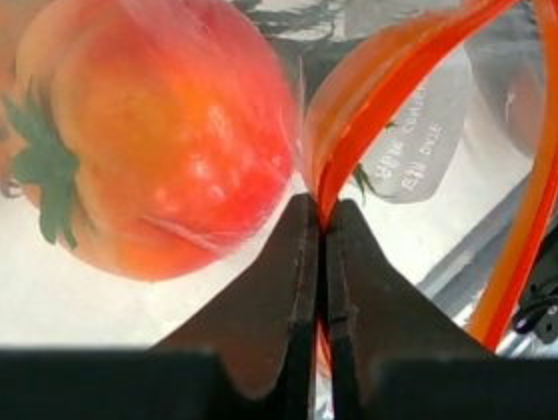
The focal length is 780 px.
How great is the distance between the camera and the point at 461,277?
0.519 metres

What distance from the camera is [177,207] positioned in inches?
8.68

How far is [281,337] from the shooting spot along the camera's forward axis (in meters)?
0.084

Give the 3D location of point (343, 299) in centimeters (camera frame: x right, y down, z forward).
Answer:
(0.8, 1.1, 9.7)

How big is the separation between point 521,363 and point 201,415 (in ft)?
0.048

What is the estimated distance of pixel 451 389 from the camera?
34 millimetres

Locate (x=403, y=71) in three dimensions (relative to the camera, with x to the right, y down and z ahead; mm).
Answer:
(23, -26, 141)

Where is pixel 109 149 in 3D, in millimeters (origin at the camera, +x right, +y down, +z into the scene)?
(-47, -17, 220)

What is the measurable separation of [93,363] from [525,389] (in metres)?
0.019

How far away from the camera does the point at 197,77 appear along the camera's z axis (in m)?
0.219

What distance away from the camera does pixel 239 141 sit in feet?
0.727

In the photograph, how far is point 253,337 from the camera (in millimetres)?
84

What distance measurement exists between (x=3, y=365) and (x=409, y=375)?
1.8 cm

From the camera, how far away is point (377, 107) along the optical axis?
0.140 metres

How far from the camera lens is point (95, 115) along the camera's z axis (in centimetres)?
22.1
